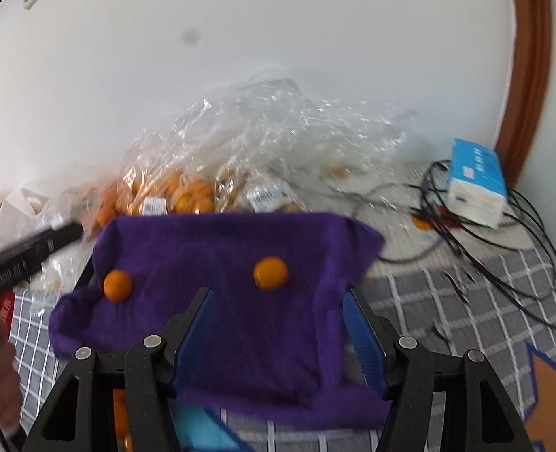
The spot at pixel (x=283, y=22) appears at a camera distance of 24.9 centimeters.
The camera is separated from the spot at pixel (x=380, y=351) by 6.8 centimeters.
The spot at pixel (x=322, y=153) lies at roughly 32.1 centimeters from the camera.
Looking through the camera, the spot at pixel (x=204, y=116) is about 32.9 centimeters away.
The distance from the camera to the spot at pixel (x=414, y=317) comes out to 20.2 centimeters.
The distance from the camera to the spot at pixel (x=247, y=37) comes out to 26.5 centimeters.
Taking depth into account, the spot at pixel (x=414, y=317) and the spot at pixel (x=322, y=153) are 23.1 centimeters apart.
